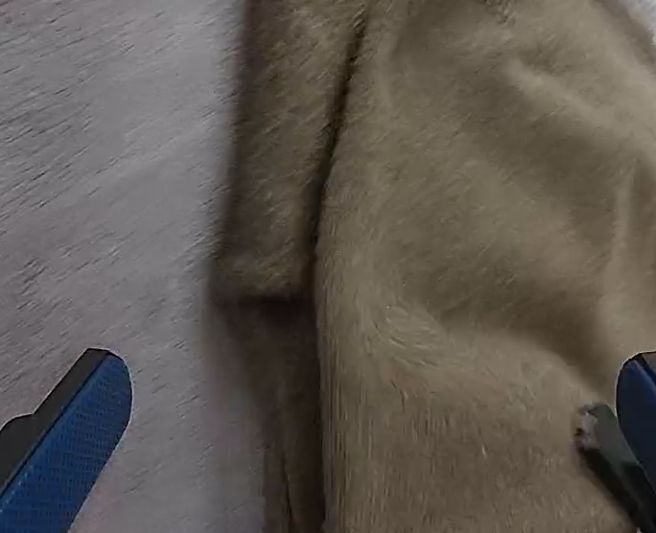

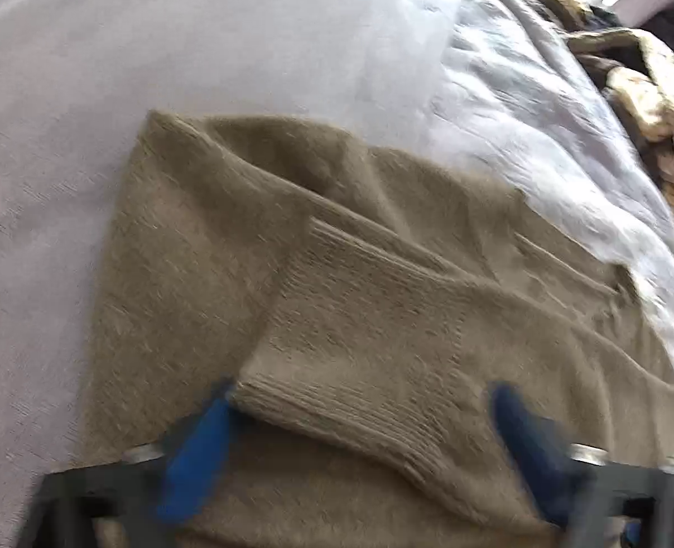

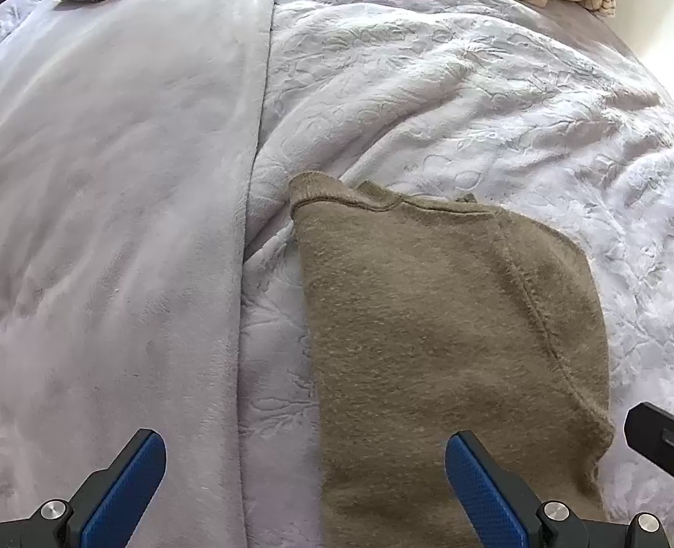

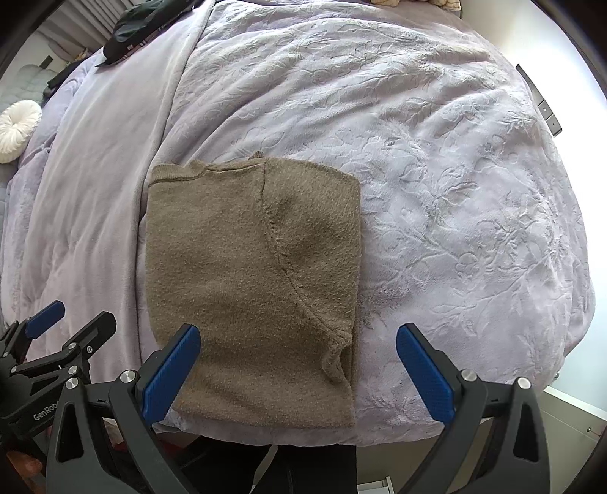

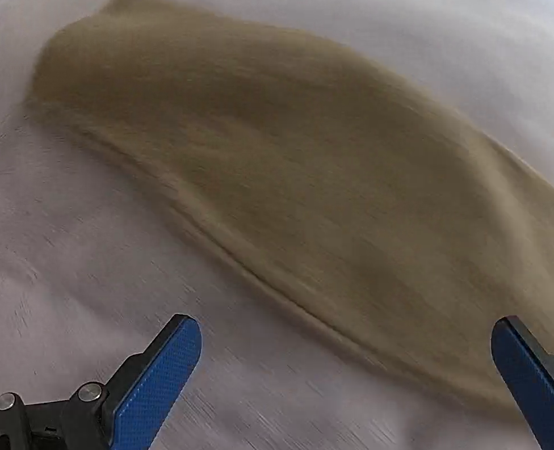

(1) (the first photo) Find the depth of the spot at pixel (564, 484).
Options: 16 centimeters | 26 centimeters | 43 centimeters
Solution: 16 centimeters
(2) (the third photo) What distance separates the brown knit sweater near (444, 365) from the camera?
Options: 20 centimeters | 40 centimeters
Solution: 20 centimeters
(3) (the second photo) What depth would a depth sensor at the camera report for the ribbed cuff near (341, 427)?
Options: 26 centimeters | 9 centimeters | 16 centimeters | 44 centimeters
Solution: 9 centimeters
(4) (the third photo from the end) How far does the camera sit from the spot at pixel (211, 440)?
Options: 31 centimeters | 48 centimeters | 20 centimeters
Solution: 20 centimeters
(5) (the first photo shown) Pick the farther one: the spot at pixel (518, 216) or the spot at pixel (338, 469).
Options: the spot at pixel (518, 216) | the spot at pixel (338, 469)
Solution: the spot at pixel (518, 216)
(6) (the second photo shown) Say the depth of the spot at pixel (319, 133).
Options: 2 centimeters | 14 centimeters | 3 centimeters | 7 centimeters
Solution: 14 centimeters
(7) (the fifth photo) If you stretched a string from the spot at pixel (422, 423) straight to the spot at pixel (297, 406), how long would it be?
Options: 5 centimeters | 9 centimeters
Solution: 5 centimeters
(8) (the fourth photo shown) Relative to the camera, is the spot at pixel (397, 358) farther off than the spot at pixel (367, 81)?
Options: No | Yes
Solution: No
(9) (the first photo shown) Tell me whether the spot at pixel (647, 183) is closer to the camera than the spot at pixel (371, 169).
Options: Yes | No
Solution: No
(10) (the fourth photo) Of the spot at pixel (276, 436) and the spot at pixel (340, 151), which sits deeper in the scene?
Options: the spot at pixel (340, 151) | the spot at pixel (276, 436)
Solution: the spot at pixel (340, 151)
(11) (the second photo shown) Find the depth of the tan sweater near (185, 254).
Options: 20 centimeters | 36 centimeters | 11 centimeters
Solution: 11 centimeters
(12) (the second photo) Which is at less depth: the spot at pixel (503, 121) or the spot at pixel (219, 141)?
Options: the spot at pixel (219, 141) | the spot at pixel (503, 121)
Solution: the spot at pixel (219, 141)
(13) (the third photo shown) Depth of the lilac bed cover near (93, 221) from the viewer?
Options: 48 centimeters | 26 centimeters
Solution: 26 centimeters
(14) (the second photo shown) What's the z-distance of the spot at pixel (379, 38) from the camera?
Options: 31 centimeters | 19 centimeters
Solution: 19 centimeters
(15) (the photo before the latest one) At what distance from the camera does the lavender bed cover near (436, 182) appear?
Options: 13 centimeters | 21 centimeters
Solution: 21 centimeters
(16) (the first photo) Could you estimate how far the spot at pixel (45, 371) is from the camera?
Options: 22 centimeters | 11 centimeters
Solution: 11 centimeters
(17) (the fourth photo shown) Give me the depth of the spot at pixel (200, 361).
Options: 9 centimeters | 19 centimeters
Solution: 19 centimeters
